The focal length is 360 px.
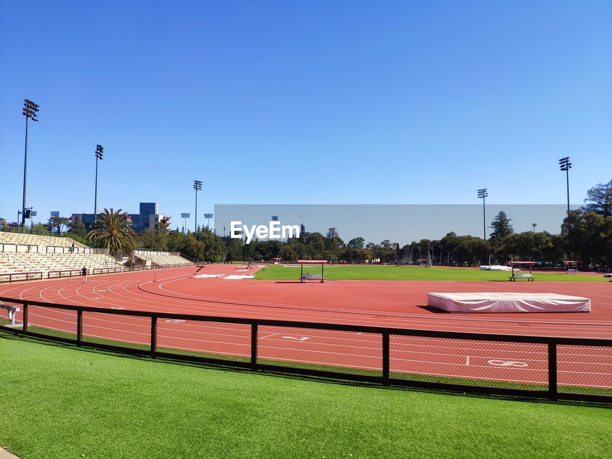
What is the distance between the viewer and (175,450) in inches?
152

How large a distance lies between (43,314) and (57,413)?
1460 cm

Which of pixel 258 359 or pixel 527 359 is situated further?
pixel 527 359

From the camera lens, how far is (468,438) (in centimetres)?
410

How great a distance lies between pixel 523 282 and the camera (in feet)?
142

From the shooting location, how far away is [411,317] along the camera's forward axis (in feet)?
58.2

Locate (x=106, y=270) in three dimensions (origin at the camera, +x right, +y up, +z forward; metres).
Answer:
(-29.64, -6.16, 53.06)

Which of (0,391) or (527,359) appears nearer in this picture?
(0,391)

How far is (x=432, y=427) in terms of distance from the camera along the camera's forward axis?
4344 mm

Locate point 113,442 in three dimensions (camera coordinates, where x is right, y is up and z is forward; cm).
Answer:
(-218, -241, 403)

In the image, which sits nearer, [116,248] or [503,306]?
[503,306]

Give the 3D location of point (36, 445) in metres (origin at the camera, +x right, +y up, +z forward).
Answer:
(-3.00, -2.40, 3.97)

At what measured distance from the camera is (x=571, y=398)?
569cm

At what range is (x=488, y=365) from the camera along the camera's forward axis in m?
9.62

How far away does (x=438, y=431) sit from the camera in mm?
4234

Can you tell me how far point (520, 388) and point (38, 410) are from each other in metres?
7.27

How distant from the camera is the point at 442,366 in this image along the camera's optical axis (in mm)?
9727

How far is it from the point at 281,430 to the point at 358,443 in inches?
36.3

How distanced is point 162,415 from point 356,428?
252 cm

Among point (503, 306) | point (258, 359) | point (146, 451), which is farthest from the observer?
point (503, 306)

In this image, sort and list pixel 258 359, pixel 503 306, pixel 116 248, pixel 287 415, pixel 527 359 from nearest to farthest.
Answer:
pixel 287 415, pixel 258 359, pixel 527 359, pixel 503 306, pixel 116 248

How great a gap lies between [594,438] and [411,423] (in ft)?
6.65

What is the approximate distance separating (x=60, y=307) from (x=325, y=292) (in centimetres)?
2163
